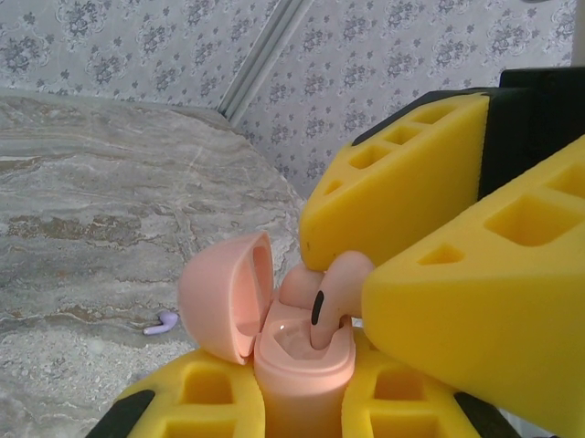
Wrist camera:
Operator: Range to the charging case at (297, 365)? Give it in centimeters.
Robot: 6.4 cm
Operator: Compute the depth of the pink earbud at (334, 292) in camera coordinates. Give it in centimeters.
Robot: 7.8 cm
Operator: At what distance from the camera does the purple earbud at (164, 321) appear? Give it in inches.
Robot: 12.8 in
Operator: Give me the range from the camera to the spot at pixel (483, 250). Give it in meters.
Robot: 0.056 m
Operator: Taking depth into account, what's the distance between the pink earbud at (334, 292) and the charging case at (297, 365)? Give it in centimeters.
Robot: 1.9 cm
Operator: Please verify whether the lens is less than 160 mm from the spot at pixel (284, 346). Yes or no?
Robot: yes
